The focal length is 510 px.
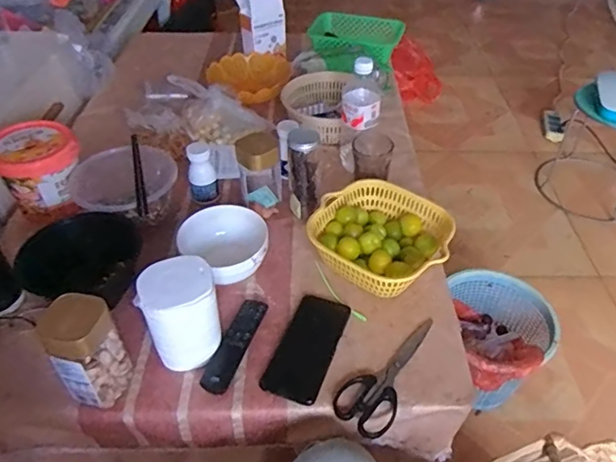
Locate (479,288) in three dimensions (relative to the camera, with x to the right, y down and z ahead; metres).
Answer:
(0.370, 0.124, 1.092)

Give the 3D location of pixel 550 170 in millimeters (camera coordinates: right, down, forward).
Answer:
(791, -199, 1626)

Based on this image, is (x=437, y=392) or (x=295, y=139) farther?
(x=295, y=139)

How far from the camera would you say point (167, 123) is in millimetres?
1011

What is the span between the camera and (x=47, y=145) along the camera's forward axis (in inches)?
33.72

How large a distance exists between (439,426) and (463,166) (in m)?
1.172

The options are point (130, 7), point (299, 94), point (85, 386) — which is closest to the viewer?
point (85, 386)

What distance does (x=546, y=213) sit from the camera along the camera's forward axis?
1526 mm

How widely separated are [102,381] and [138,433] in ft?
0.326

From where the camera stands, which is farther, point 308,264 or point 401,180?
point 401,180

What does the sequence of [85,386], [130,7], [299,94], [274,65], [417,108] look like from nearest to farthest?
[85,386], [299,94], [274,65], [130,7], [417,108]

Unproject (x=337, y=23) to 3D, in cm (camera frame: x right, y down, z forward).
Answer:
(8.5, -58.1, 140.6)

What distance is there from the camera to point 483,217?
1519mm

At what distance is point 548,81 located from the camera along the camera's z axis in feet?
6.873

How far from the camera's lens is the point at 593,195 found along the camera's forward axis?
151.5cm

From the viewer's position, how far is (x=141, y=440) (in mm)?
687

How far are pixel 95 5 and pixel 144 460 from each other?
1327 mm

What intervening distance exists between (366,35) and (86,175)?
81.5 cm

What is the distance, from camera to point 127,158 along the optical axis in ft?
2.884

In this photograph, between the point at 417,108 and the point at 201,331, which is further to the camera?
the point at 417,108

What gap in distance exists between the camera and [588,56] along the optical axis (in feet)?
7.229

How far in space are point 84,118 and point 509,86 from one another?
65.39 inches

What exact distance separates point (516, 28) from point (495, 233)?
148.6 cm
